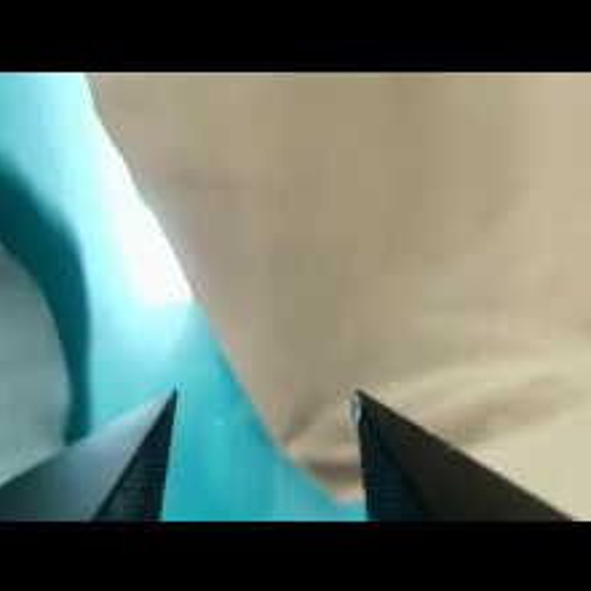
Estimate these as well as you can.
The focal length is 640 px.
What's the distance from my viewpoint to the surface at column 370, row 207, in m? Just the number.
0.242
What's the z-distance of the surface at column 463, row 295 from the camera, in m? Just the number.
0.259
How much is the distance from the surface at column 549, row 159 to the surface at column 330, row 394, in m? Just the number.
0.125
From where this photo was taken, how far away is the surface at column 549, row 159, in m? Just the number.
0.241
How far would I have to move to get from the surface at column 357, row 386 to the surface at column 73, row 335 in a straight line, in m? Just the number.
0.117
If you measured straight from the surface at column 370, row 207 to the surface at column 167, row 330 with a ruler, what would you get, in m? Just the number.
0.092
